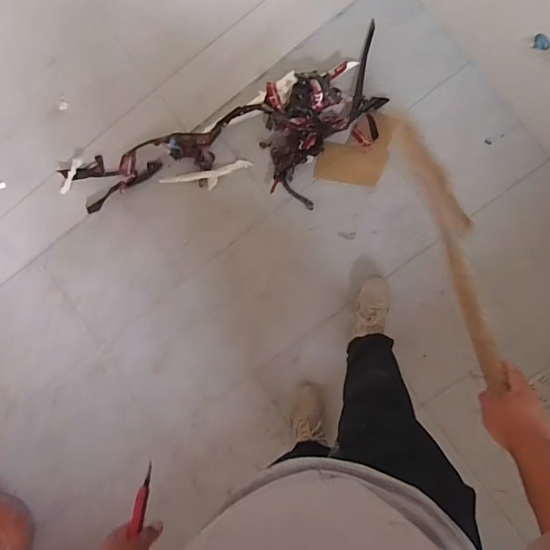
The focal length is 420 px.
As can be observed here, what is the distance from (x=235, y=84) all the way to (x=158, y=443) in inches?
52.69

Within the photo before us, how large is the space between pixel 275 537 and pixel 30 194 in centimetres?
156.9

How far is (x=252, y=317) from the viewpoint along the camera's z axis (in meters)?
1.532

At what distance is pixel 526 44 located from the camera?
1.118 meters

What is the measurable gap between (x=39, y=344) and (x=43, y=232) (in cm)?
41.5

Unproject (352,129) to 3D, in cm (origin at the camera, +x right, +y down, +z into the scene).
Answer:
(25.9, -48.7, 138.8)

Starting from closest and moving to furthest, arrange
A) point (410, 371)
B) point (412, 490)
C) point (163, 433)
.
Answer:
point (412, 490) → point (410, 371) → point (163, 433)

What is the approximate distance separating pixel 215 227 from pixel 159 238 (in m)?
0.214

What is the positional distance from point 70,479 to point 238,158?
132.7 centimetres

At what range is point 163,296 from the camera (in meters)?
1.553

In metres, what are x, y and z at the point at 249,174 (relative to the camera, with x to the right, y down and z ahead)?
(-0.089, -0.351, 1.452)

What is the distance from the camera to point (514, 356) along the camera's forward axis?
1411 mm

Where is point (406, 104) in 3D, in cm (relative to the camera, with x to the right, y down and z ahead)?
(44.3, -57.4, 139.8)

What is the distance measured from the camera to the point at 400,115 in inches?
54.12

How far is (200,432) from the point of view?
1.563 m

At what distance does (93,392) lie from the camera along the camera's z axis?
157.4cm

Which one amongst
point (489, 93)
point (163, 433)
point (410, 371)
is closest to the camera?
point (489, 93)

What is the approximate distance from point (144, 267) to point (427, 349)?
1.029m

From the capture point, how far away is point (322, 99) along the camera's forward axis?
1.308 m

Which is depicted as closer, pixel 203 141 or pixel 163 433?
pixel 203 141

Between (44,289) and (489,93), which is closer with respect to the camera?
(489,93)

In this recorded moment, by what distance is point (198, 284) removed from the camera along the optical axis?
1547mm

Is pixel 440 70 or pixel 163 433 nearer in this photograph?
pixel 440 70
